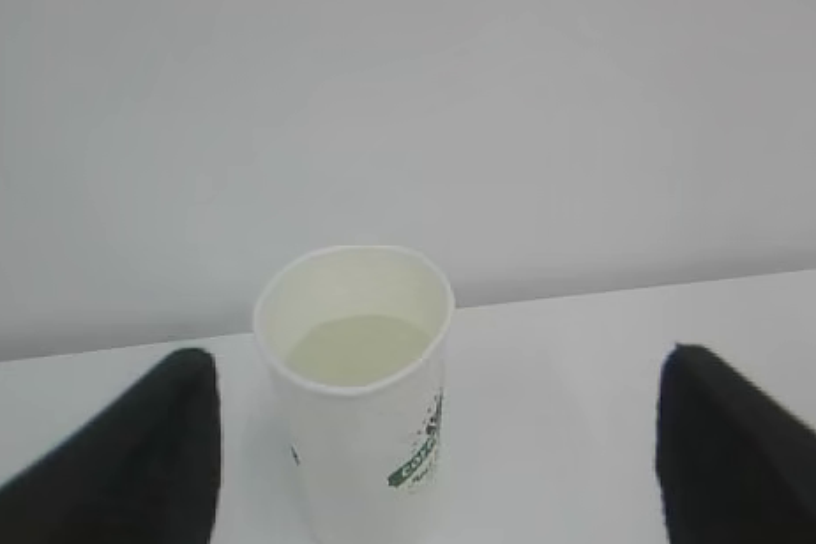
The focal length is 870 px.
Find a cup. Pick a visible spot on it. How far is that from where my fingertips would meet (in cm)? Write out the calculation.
Where the fingertips would meet: pixel (438, 411), depth ~ 12.0 cm
Cup: pixel (354, 396), depth ~ 30.5 cm
Forward = object depth - fingertip depth = 30.5 - 12.0 = 18.5 cm
Right of the fingertips ~ -2.6 cm
Down from the fingertips ~ 4.3 cm
Straight-line distance = sqrt(forward**2 + right**2 + down**2) = sqrt(18.5**2 + (-2.6)**2 + 4.3**2) = 19.2 cm
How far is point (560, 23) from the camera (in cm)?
44.9
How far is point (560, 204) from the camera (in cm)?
51.7
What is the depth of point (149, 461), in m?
0.094
